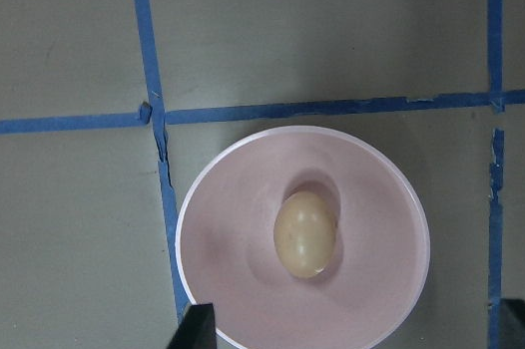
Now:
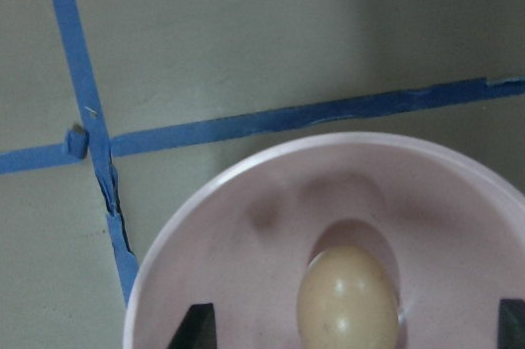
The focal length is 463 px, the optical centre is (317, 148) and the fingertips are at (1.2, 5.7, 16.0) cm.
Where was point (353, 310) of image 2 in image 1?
[307, 232]
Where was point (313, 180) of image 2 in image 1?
[291, 152]
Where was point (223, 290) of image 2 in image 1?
[229, 215]
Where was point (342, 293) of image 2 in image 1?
[302, 221]
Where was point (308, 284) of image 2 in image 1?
[282, 213]
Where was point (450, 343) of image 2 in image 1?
[367, 260]
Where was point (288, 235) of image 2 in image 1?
[273, 183]
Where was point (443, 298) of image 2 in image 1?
[366, 232]
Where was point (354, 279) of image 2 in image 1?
[310, 213]
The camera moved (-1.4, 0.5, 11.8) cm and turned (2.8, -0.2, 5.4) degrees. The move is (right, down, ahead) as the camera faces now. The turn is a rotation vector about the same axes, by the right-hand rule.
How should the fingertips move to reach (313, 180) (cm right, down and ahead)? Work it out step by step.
In image 1: (291, 152)
Lens distortion: small
Corrected for the turn = (291, 152) rotated by (-2.8, 0.2, -5.4) degrees = (294, 177)
Disparity in x = 294 - 313 = -19 px
Pixels from centre = 294 - 317 = -23 px
Depth = (focal length × move right - pixels from centre × move ahead) / disparity = (463 × (-1.4) - (-23) × 11.8) / (-19) = (-648.2 - (-271.4)) / (-19) = -376.8 / (-19) = 19.8 cm
Right of the camera = (x - centre x) × depth / focal length = (313 - 317) × 19.8 / 463 = -0.2 cm
Down from the camera = (y - centre y) × depth / focal length = (180 - 148) × 19.8 / 463 = 1.4 cm
From the fingertips = (right, down, depth) - fingertips = (-0.2, 1.4, 19.8) - (1.2, 5.7, 16.0) = (-1.4, -4.3, 3.8) cm
Is that point where the fingertips would close? no
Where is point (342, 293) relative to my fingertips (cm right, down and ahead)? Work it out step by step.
In image 1: (302, 221)
Lens distortion: small
Corrected for the turn = (302, 221) rotated by (-2.8, 0.2, -5.4) degrees = (312, 245)
Disparity in y = 245 - 293 = -48 px
Pixels from centre = 245 - 148 = 97 px
Depth = (focal length × move down - pixels from centre × move ahead) / disparity = (463 × 0.5 - 97 × 11.8) / (-48) = (231.5 - 1144.6) / (-48) = -913.1 / (-48) = 19.0 cm
Right of the camera = (x - centre x) × depth / focal length = (342 - 317) × 19.0 / 463 = 1.0 cm
Down from the camera = (y - centre y) × depth / focal length = (293 - 148) × 19.0 / 463 = 6.0 cm
From the fingertips = (right, down, depth) - fingertips = (1.0, 6.0, 19.0) - (1.2, 5.7, 16.0) = (-0.2, 0.3, 3.0) cm
Is that point where the fingertips would close? no
